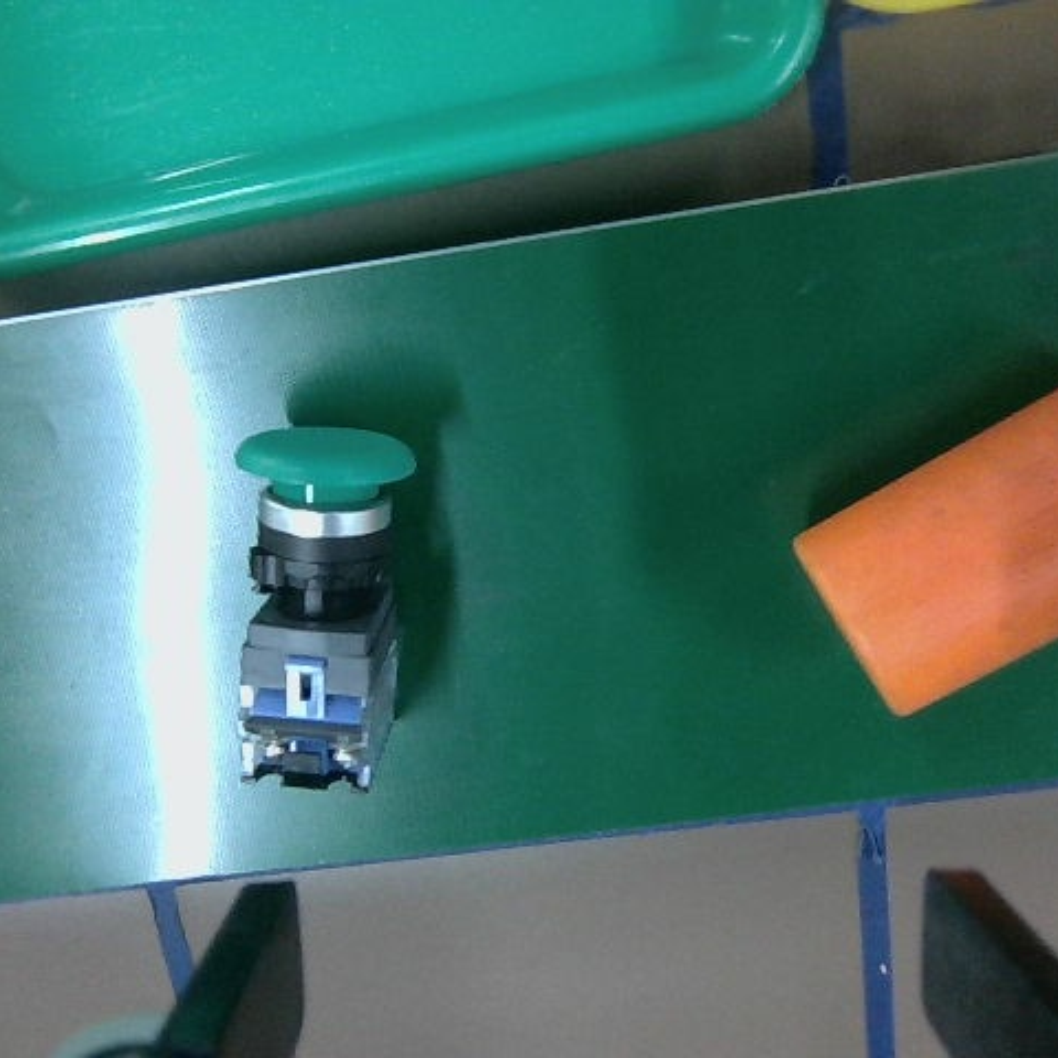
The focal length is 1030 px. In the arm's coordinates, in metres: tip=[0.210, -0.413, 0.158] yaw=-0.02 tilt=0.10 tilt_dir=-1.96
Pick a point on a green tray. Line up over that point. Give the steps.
Green tray: at (42, 133)
Where the gripper would land: (592, 680)
Offset right in the picture ≈ -0.152 m
Offset up in the picture ≈ 0.142 m
Picture right, in the arm's axes = (cos(yaw), sin(yaw)) = (cos(-0.02), sin(-0.02)) = (1.000, -0.020)
Picture up, in the arm's axes = (-sin(yaw), cos(yaw)) = (0.020, 1.000)
Move = offset right × picture right + offset up × picture up = -0.152 × (1.000, -0.020) + 0.142 × (0.020, 1.000) = (-0.149, 0.145) m
New position = tip + move = (0.210, -0.413) + (-0.149, 0.145) = (0.061, -0.268) m
Distance to move = √((-0.149)² + 0.145²) = 0.208 m
Lined up before moving (within 0.02 m)? 0.208 ≥ 0.02, so no
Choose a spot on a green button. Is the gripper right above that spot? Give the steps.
Green button: at (316, 463)
Where the gripper would land: (592, 680)
Offset right in the picture ≈ -0.057 m
Offset up in the picture ≈ 0.060 m
Picture right, in the arm's axes = (cos(yaw), sin(yaw)) = (cos(-0.02), sin(-0.02)) = (1.000, -0.020)
Picture up, in the arm's axes = (-sin(yaw), cos(yaw)) = (0.020, 1.000)
Move = offset right × picture right + offset up × picture up = -0.057 × (1.000, -0.020) + 0.060 × (0.020, 1.000) = (-0.056, 0.061) m
New position = tip + move = (0.210, -0.413) + (-0.056, 0.061) = (0.154, -0.352) m
Distance to move = √((-0.056)² + 0.061²) = 0.083 m
Lined up (within 0.02 m)? 0.083 ≥ 0.02, so no
